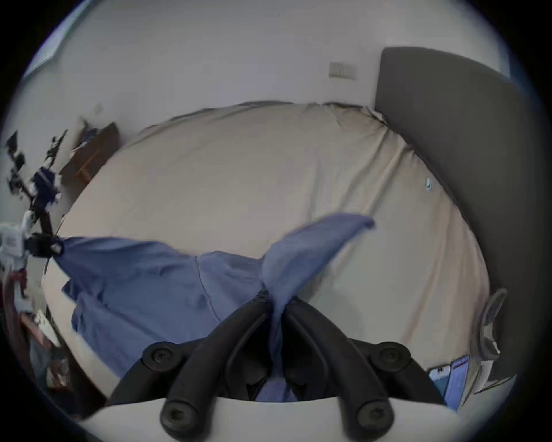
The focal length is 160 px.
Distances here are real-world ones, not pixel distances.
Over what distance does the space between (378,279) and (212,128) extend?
0.849 meters

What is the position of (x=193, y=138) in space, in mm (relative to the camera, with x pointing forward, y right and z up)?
(625, -377, 380)

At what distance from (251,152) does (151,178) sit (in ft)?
1.217

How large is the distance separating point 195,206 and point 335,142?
19.61 inches

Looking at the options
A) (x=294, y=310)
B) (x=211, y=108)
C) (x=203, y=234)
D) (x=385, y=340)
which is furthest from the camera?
(x=211, y=108)

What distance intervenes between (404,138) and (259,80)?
908 millimetres

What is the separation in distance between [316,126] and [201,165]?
486 mm

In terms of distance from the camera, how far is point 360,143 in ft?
1.677

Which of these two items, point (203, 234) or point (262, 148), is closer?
point (203, 234)

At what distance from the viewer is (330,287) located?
0.234 meters

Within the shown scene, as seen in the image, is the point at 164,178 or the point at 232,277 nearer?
the point at 232,277

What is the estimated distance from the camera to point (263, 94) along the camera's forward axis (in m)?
0.869

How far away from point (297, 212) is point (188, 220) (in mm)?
238

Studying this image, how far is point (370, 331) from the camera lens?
0.184 meters

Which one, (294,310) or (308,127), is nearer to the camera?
(294,310)

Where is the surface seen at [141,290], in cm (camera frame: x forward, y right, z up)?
(20.8, -23.7, -12.2)

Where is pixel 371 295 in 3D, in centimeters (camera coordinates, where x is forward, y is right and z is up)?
(21.9, 15.4, -12.0)

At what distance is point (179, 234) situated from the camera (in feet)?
1.014

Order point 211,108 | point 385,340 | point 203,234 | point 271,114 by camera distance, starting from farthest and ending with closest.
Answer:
1. point 211,108
2. point 271,114
3. point 203,234
4. point 385,340

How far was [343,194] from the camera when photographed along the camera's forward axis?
1.156 feet

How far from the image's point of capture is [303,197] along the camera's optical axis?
1.154 ft

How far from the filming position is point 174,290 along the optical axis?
0.683 ft

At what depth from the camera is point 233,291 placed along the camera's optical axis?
19.5 centimetres
